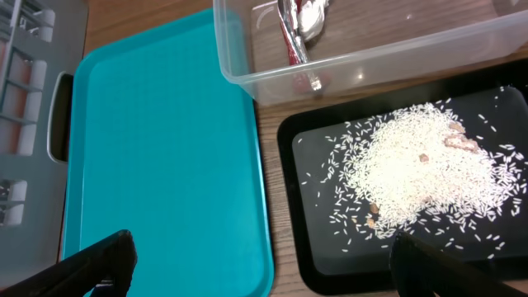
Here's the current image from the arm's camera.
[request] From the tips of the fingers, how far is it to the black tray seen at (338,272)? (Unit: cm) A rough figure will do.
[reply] 23 centimetres
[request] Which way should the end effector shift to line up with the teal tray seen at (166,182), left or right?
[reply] left
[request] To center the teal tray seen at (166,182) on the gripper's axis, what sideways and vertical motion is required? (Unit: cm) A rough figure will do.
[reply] 13 centimetres left, 13 centimetres down
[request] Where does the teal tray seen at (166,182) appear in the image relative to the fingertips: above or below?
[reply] above
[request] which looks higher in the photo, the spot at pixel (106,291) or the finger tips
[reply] the finger tips
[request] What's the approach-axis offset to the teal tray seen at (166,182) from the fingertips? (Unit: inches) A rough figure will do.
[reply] 10 inches
